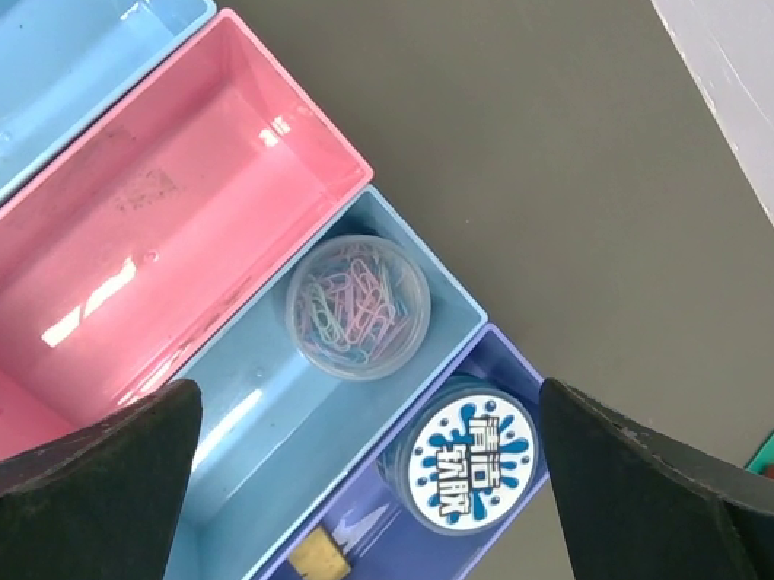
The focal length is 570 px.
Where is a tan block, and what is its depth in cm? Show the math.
Pixel: (319, 558)
Edges: (301, 575), (337, 546)
Size in the image = √((337 − 301)² + (575 − 546)²) = 46 px
Physical size ≈ 2.2 cm
Depth = focal length × physical size ÷ size in the image = 570 × 2.2 ÷ 46 = 27.3 cm
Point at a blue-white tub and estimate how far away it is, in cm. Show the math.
Pixel: (473, 453)
Edges: (415, 516), (520, 402)
Size in the image = √((520 − 415)² + (516 − 402)²) = 155 px
Physical size ≈ 6.3 cm
Depth = focal length × physical size ÷ size in the image = 570 × 6.3 ÷ 155 = 23.2 cm
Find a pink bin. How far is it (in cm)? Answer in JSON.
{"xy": [134, 252], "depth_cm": 25.1}
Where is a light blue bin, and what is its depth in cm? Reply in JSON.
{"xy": [5, 63], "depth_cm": 22.9}
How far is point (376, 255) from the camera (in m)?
0.237
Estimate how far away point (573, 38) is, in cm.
30.7
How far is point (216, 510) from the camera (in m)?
0.275
